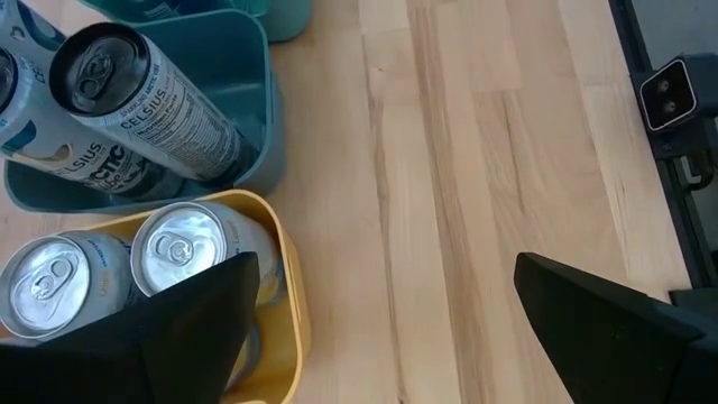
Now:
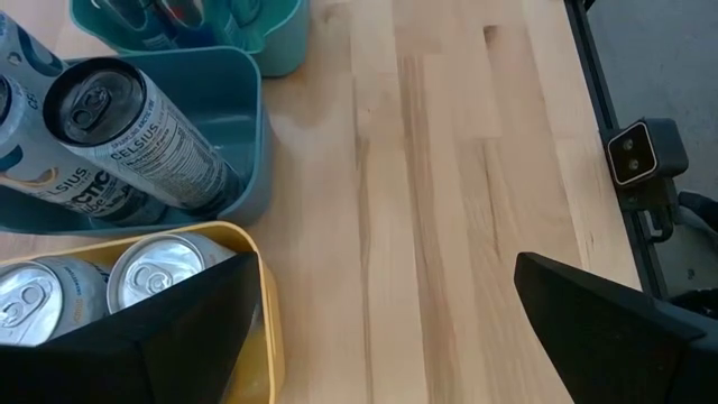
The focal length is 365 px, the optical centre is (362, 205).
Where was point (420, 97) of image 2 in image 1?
[434, 51]
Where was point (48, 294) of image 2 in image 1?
[76, 267]
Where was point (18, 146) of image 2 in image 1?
[30, 122]
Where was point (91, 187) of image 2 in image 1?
[107, 163]
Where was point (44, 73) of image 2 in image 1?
[48, 48]
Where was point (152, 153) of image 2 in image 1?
[162, 120]
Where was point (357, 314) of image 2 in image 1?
[379, 277]
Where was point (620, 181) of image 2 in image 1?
[654, 126]
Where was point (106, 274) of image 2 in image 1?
[128, 246]
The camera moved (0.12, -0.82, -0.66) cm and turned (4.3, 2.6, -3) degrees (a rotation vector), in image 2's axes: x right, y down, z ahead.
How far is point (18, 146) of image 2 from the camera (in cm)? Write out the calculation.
Match in image 1: (30, 122)
Lens distortion: small
Without the rotation = (30, 122) rotated by (-4.3, -2.6, 3) degrees = (9, 129)
Disparity in y = 129 - 146 = -17 px
Pixels from centre = 129 - 205 = -76 px
Depth = (focal length * move down - pixels from centre * move ahead) / disparity = (365 * (-0.82) - (-76) * (-0.66)) / (-17) = (-299.3 - 50.16) / (-17) = -349.46 / (-17) = 20.6 cm
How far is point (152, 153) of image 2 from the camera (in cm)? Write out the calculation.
Match in image 1: (162, 120)
Lens distortion: small
Without the rotation = (162, 120) rotated by (-4.3, -2.6, 3) degrees = (147, 136)
Disparity in y = 136 - 153 = -17 px
Pixels from centre = 136 - 205 = -69 px
Depth = (focal length * move down - pixels from centre * move ahead) / disparity = (365 * (-0.82) - (-69) * (-0.66)) / (-17) = (-299.3 - 45.54) / (-17) = -344.84 / (-17) = 20.3 cm
